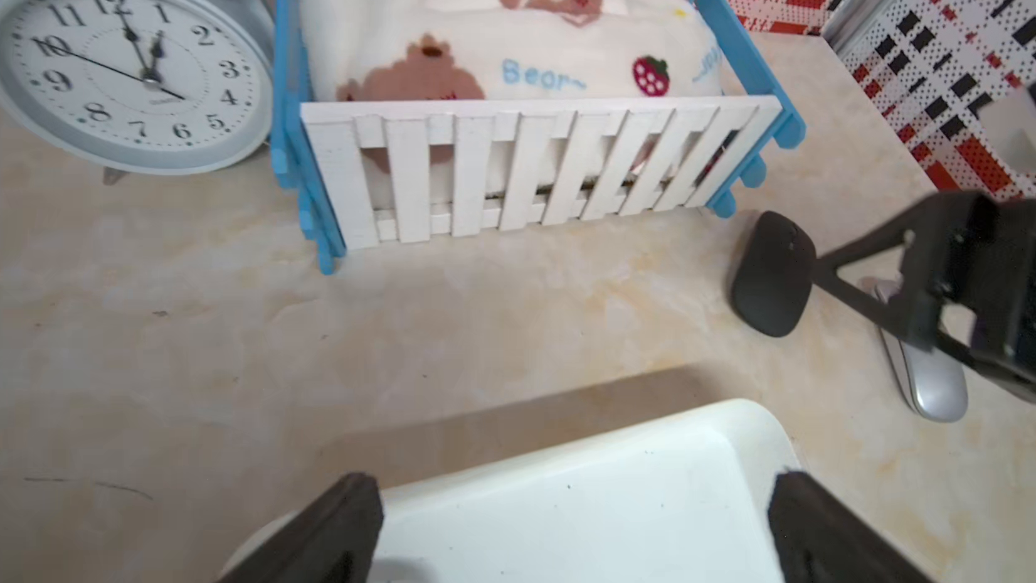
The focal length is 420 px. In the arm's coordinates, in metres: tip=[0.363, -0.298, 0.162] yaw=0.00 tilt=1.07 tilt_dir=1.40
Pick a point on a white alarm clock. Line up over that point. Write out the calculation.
White alarm clock: pixel (119, 45)
Going straight down, the gripper lands at: (485, 528)
Gap right in the image ≈ -0.196 m
Gap up in the image ≈ 0.173 m
Image right, in the arm's axes = (cos(yaw), sin(yaw)) = (cos(0.00), sin(0.00)) = (1.000, 0.000)
Image up, in the arm's axes = (-sin(yaw), cos(yaw)) = (0.000, 1.000)
Move = gap right × image right + gap up × image up = -0.196 × (1.000, 0.000) + 0.173 × (0.000, 1.000) = (-0.196, 0.173) m
Goal = tip + move = (0.363, -0.298) + (-0.196, 0.173) = (0.167, -0.125) m
Distance to move = √((-0.196)² + 0.173²) = 0.261 m
Already lined up (within 0.02 m)? 0.261 ≥ 0.02, so no
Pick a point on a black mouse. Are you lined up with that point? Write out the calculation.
Black mouse: pixel (771, 285)
Going straight down, the gripper lands at: (485, 528)
Gap right in the image ≈ 0.202 m
Gap up in the image ≈ 0.152 m
Image right, in the arm's axes = (cos(yaw), sin(yaw)) = (cos(0.00), sin(0.00)) = (1.000, 0.000)
Image up, in the arm's axes = (-sin(yaw), cos(yaw)) = (0.000, 1.000)
Move = gap right × image right + gap up × image up = 0.202 × (1.000, 0.000) + 0.152 × (0.000, 1.000) = (0.202, 0.152) m
Goal = tip + move = (0.363, -0.298) + (0.202, 0.152) = (0.565, -0.146) m
Distance to move = √(0.202² + 0.152²) = 0.253 m
Lined up (within 0.02 m)? 0.253 ≥ 0.02, so no
